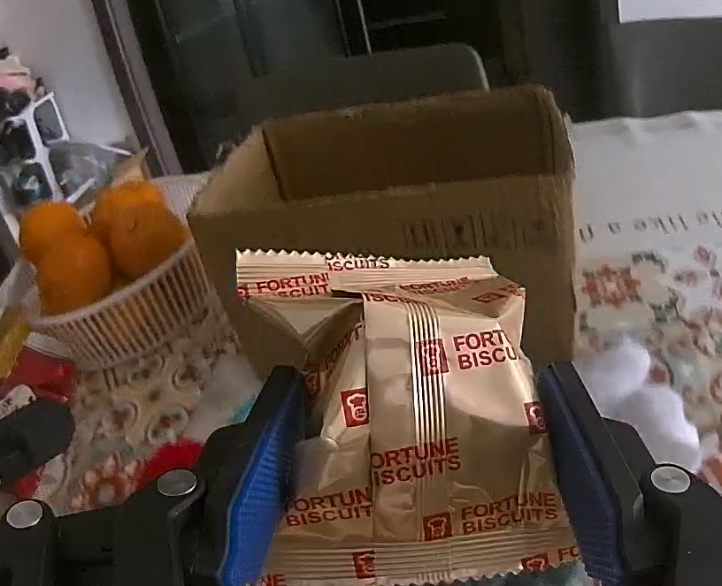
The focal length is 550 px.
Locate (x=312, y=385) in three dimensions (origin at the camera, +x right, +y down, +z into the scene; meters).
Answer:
(-0.010, 0.019, 0.113)

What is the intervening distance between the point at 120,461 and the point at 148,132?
157.7cm

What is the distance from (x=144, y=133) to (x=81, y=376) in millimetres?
1460

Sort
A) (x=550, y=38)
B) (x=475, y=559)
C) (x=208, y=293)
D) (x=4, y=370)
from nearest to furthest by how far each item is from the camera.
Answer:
1. (x=475, y=559)
2. (x=4, y=370)
3. (x=208, y=293)
4. (x=550, y=38)

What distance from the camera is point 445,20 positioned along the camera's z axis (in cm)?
290.4

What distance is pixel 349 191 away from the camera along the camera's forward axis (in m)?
0.451

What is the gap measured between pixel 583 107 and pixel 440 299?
5.733 ft

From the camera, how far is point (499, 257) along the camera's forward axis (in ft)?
0.956

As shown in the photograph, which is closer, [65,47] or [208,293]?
[208,293]

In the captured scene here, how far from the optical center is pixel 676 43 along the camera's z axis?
63.3cm

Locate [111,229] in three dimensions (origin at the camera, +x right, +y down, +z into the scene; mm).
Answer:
(-219, -50, 441)

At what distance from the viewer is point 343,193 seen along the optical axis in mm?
453

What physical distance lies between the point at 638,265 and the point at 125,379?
17.85 inches

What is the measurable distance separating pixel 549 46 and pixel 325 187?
139.5 cm

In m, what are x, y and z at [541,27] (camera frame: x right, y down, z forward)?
(0.548, -0.818, 1.477)

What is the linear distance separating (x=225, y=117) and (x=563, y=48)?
113.8 cm

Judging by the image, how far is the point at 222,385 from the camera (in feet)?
1.383

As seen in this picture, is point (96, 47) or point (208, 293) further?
point (96, 47)

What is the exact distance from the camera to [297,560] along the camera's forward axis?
0.102 meters

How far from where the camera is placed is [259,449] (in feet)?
0.284

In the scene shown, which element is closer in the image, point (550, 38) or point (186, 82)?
point (550, 38)

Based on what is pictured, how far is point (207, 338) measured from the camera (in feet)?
1.554

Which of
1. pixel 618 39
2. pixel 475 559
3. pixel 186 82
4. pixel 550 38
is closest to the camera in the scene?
pixel 475 559
